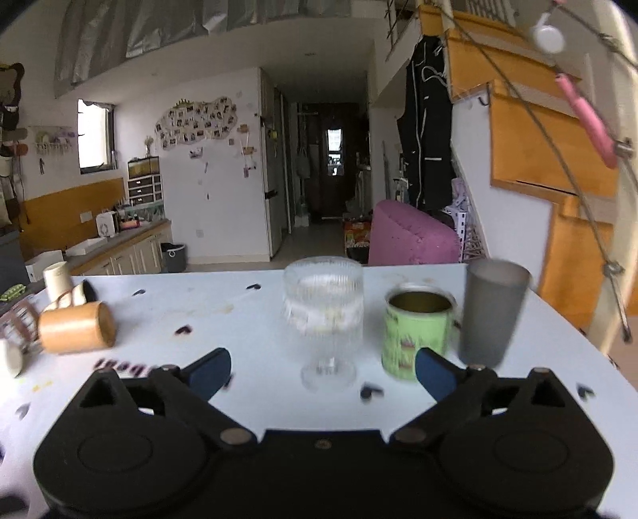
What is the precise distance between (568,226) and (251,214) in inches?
105.92

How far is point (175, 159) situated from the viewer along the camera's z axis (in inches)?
100.21

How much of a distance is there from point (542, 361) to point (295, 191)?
13.757 ft

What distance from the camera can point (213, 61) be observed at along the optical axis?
1.869 metres

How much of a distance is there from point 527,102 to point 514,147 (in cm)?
12.6

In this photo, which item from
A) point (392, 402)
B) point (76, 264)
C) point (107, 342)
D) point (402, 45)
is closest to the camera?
point (392, 402)

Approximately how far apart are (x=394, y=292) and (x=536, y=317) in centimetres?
26.7

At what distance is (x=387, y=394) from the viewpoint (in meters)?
0.278

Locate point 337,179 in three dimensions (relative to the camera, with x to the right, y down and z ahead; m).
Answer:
(0.179, -1.528, 4.474)

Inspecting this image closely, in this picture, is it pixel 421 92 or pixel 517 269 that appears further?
pixel 421 92

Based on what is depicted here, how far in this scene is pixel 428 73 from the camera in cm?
76.3

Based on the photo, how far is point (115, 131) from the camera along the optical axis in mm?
2381

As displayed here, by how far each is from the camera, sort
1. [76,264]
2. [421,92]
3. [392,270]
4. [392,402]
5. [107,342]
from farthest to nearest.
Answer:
1. [76,264]
2. [421,92]
3. [392,270]
4. [107,342]
5. [392,402]

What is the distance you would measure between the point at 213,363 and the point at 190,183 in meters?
3.002

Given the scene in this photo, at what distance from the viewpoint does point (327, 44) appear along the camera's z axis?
1.799 metres

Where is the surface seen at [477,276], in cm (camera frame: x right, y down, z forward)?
(14.6, -0.1, 26.2)

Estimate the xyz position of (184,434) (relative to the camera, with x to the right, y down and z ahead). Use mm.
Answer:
(-30, 33, 51)

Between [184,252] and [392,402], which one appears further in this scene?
[184,252]

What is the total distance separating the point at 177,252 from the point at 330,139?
2.884 m

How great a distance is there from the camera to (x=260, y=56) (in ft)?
6.318

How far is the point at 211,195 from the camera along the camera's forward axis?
8.811 ft

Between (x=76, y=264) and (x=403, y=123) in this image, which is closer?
(x=403, y=123)

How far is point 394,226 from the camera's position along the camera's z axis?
1.050 metres
